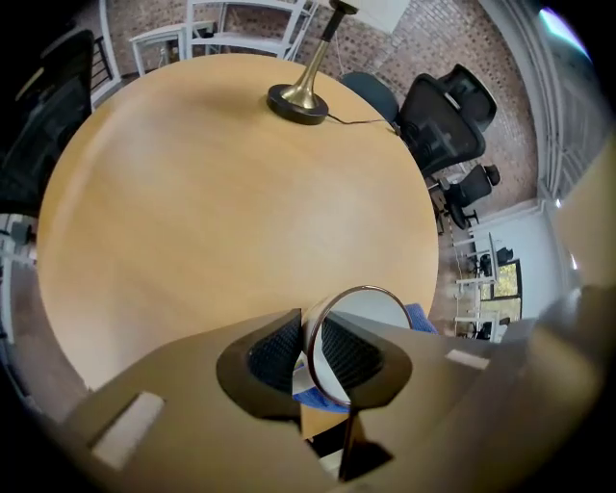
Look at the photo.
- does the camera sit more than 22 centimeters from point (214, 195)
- No
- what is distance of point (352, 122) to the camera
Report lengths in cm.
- 30.9 centimeters
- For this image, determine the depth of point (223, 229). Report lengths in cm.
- 15.2 centimeters
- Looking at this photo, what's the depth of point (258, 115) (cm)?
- 20.4 centimeters
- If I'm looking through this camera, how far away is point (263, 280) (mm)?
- 156 millimeters
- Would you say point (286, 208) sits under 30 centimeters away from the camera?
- Yes
